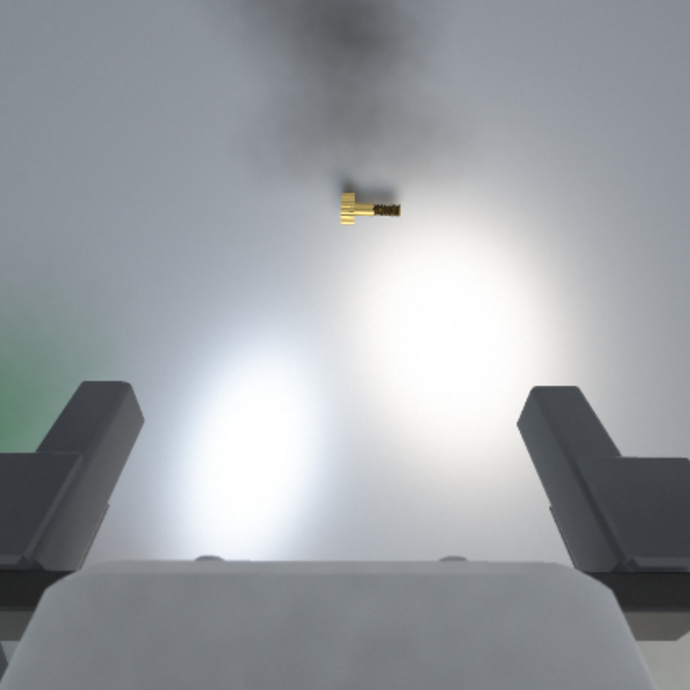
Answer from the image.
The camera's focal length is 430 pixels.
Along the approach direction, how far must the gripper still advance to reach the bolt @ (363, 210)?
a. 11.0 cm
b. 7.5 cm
a. 11.0 cm
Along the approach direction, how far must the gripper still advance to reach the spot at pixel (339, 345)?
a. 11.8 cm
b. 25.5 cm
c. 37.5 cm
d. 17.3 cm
a. 11.8 cm
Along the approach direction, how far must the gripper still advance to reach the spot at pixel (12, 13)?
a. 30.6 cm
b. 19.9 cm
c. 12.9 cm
c. 12.9 cm
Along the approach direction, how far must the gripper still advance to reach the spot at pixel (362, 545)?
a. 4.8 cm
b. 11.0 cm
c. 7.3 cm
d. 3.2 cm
b. 11.0 cm
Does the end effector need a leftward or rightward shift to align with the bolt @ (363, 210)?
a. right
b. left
a. right
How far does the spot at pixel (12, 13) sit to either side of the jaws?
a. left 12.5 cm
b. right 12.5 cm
a. left 12.5 cm
